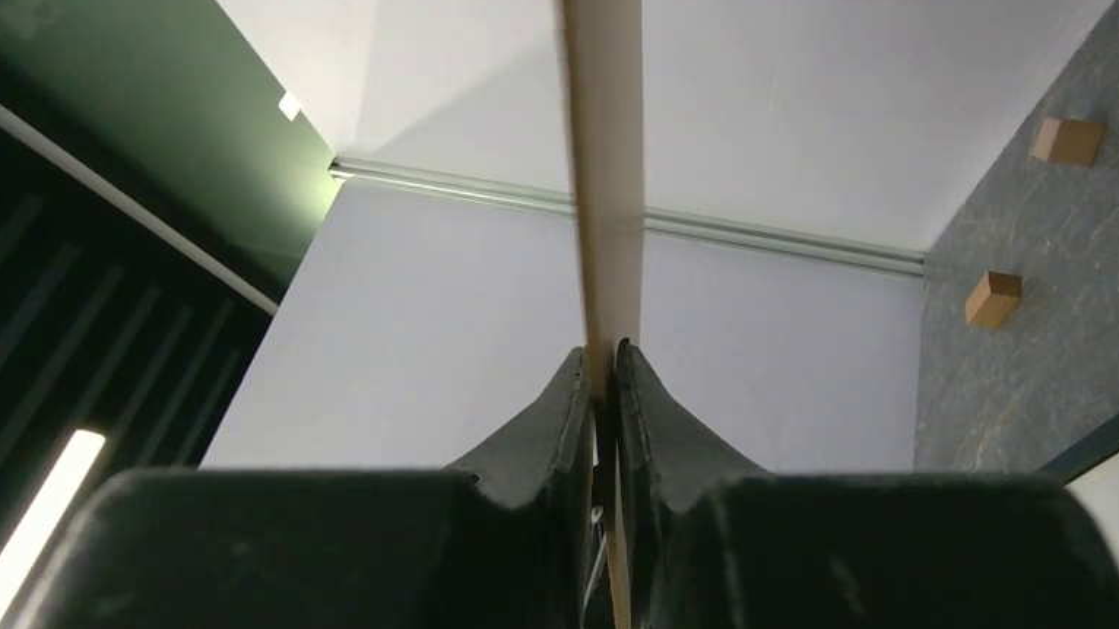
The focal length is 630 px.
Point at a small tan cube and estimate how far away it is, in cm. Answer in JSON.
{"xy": [999, 286], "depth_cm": 53.2}
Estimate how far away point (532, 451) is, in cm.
8.4
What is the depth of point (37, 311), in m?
1.641
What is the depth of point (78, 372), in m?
1.754
